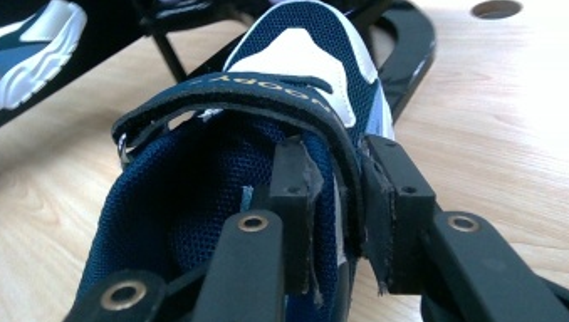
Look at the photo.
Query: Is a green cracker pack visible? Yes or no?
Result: No.
